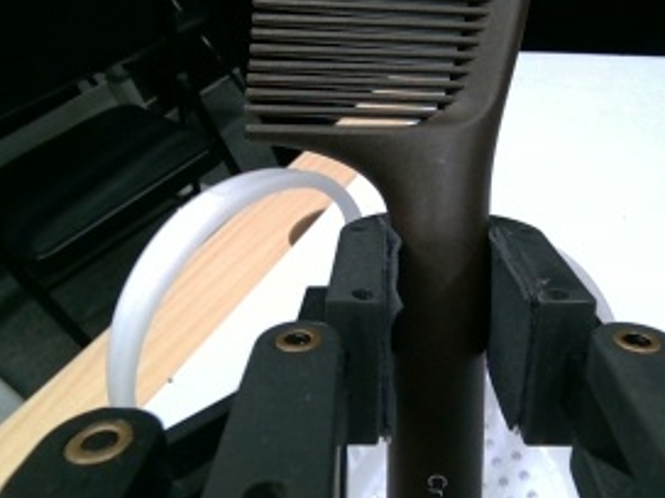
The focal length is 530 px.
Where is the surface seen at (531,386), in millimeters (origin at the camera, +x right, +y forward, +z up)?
(30, 75, -21)

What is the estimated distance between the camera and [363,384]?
0.08 metres

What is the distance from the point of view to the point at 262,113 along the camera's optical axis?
9.3 cm

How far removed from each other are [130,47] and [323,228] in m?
0.73

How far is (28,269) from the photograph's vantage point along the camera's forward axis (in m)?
0.92

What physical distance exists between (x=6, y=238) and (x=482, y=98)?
1.02 m

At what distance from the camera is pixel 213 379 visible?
0.28m

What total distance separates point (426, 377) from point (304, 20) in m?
0.07

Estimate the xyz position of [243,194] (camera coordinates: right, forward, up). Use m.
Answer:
(-0.020, 0.129, 0.013)

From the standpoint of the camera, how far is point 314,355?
70mm

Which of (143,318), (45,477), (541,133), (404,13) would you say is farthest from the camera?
(541,133)

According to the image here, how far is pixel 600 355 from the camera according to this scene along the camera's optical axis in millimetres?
66

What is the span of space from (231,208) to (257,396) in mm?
70

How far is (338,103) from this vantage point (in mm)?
92

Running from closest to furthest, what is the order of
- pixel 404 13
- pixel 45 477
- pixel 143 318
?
pixel 45 477
pixel 404 13
pixel 143 318

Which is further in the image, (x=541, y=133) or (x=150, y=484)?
(x=541, y=133)

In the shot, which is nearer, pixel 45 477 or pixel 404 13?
pixel 45 477

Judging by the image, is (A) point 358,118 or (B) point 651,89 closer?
(A) point 358,118

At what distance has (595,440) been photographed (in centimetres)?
6.8

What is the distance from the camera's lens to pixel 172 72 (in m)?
1.04

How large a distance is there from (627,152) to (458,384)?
29.8 cm

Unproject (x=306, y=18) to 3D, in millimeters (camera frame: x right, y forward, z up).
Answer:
(-4, 91, 39)

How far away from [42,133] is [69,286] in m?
0.42
